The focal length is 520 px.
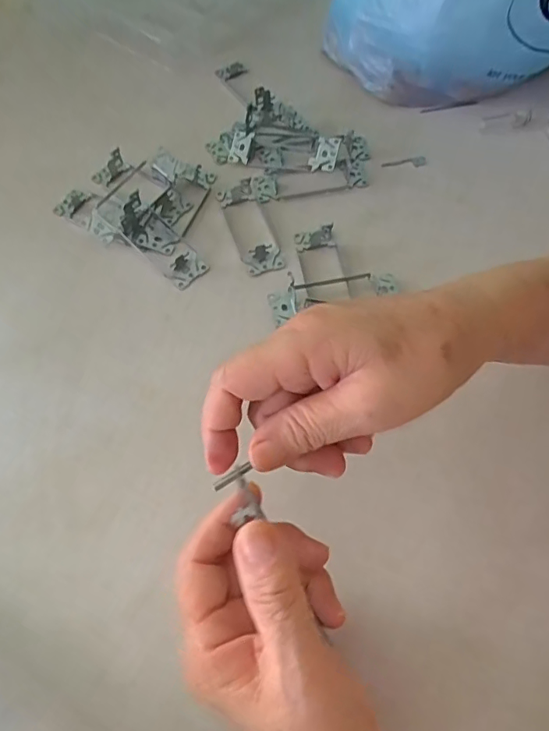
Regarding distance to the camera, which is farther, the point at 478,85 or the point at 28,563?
the point at 478,85

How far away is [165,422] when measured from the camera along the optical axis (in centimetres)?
37.7

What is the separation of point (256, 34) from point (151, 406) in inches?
17.59

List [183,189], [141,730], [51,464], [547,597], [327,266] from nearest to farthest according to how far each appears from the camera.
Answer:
1. [141,730]
2. [547,597]
3. [51,464]
4. [327,266]
5. [183,189]

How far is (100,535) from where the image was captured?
33.8 cm

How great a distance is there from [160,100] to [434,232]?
0.324m

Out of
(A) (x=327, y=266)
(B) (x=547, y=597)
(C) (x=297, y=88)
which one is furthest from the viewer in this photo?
(C) (x=297, y=88)

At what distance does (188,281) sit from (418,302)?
0.247 m

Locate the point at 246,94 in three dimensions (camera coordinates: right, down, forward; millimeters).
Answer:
(-30, -295, 562)

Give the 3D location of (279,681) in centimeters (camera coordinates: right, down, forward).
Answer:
(0.2, 12.7, 20.7)

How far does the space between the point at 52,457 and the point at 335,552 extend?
20.7 cm

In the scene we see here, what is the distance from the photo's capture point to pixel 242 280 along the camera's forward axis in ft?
1.432

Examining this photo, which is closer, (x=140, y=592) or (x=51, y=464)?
(x=140, y=592)

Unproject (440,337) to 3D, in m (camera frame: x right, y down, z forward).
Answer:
(0.074, -0.012, 0.230)

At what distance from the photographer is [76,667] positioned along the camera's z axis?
297 millimetres

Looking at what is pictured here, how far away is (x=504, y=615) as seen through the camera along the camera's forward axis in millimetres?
312

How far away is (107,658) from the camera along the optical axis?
30.1cm

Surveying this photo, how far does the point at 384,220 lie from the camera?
0.471 metres

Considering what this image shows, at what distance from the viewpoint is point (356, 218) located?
1.532ft

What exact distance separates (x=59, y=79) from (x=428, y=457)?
545 mm

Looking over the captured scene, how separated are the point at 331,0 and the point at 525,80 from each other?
0.742 ft

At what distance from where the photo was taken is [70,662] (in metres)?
0.299

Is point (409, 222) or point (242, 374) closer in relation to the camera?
point (242, 374)
